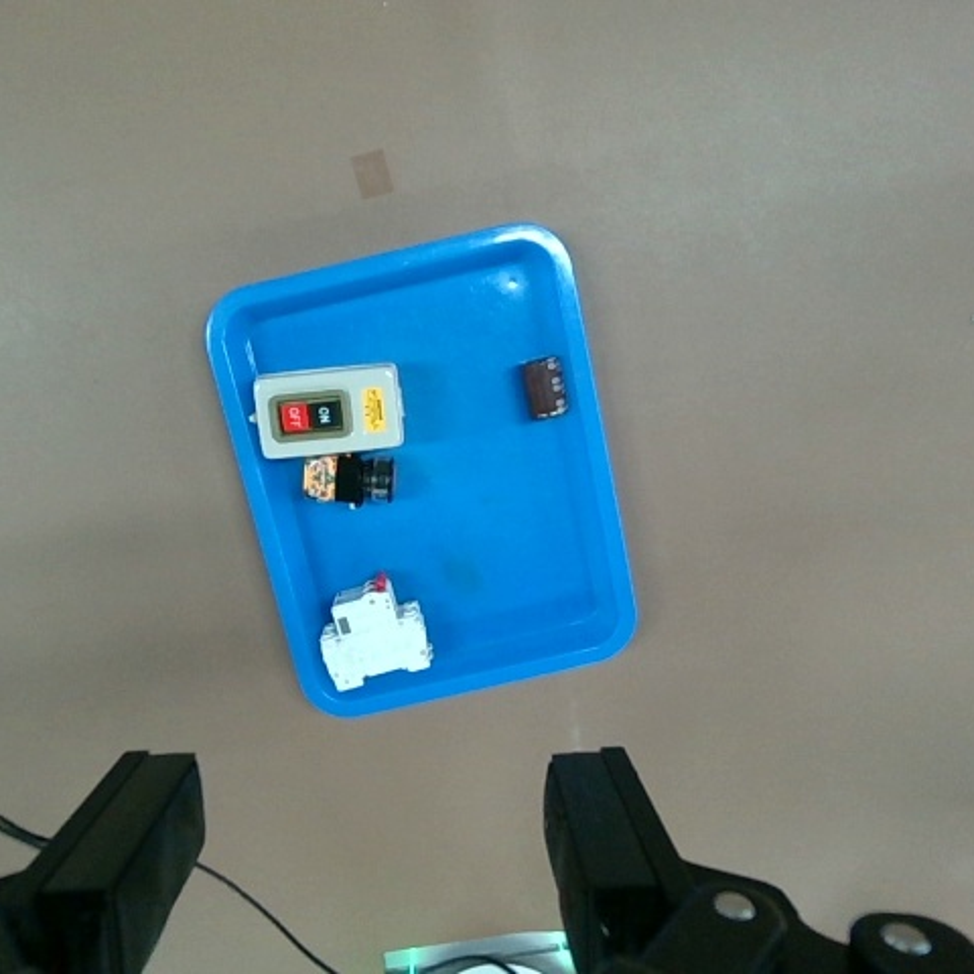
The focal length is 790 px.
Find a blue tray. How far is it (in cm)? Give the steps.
Pixel: (502, 536)
Edge pixels: (377, 257), (477, 688)
Size in pixels = √((477 - 377)² + (688 - 257)²) = 442 px
Physical size ≈ 33.0 cm
Distance from the camera = focal length · physical size / size in pixels = 790 · 33.0 / 442 = 59.0 cm
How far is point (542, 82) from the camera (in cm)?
55.4
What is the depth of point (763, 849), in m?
0.682
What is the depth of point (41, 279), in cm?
57.2
